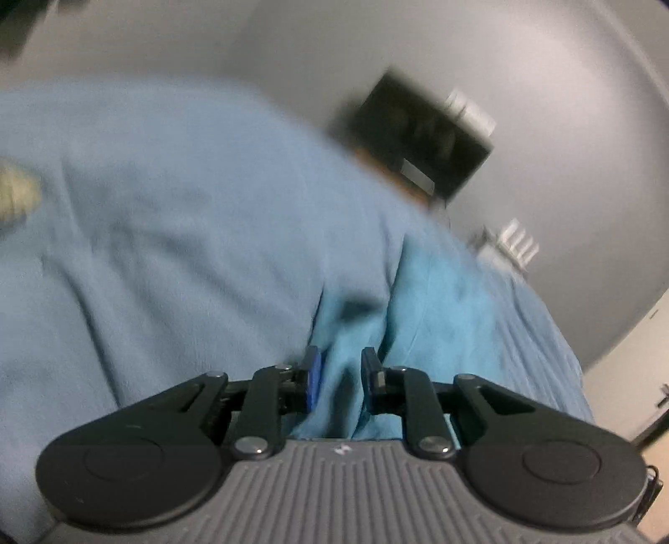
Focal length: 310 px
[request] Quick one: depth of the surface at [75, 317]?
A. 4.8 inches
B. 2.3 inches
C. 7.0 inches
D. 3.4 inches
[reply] C. 7.0 inches
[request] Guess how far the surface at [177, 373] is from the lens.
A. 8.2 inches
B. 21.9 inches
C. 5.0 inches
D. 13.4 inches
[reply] A. 8.2 inches
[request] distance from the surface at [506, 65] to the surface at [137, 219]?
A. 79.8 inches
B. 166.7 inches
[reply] A. 79.8 inches
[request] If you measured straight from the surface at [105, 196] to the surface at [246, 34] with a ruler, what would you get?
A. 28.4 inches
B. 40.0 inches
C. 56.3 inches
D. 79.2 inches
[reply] D. 79.2 inches
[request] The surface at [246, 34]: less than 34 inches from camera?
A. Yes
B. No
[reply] B. No
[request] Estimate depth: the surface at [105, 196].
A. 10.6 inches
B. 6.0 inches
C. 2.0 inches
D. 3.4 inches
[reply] A. 10.6 inches
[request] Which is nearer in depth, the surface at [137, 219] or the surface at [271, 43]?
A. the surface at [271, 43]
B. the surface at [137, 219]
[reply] B. the surface at [137, 219]
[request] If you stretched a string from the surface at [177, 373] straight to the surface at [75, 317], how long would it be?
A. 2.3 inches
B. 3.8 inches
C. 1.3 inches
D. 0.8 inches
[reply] B. 3.8 inches
